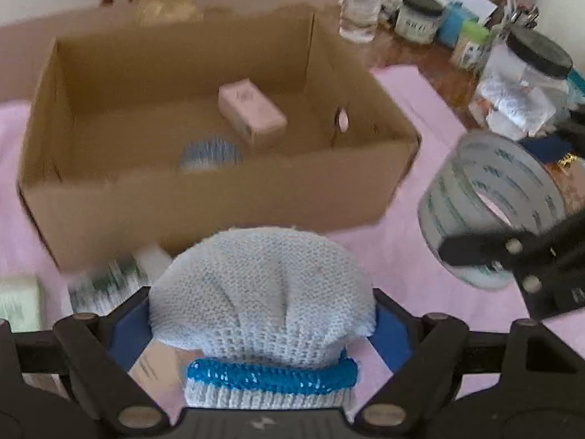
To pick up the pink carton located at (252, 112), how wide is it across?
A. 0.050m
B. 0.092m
A

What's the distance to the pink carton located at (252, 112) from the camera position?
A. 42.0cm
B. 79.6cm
A

